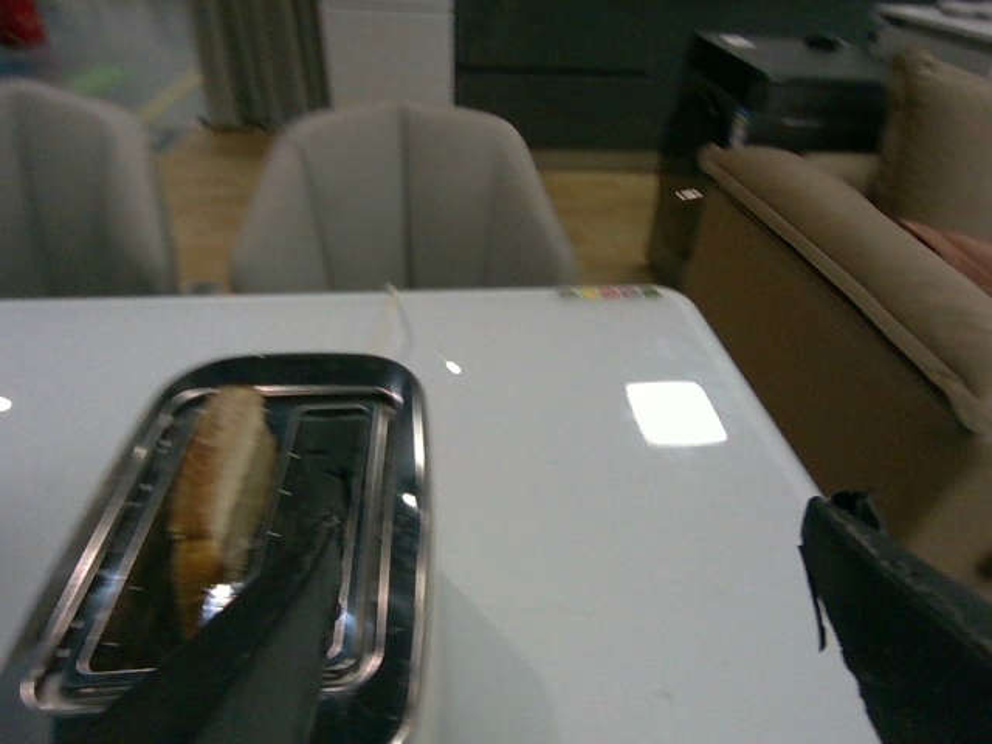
<question>Which side edge, left or right, would the bread at pixel 219,482 leave the frame through if it took the shortest horizontal path out? Answer in JSON.</question>
<answer>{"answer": "left"}</answer>
<question>Placing cropped thumbnails of the bread at pixel 219,482 and the toaster at pixel 396,513 side by side in their original left-to-right order, which would be at the left end, the bread at pixel 219,482 or the toaster at pixel 396,513? Answer in JSON.</question>
<answer>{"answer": "the bread"}</answer>
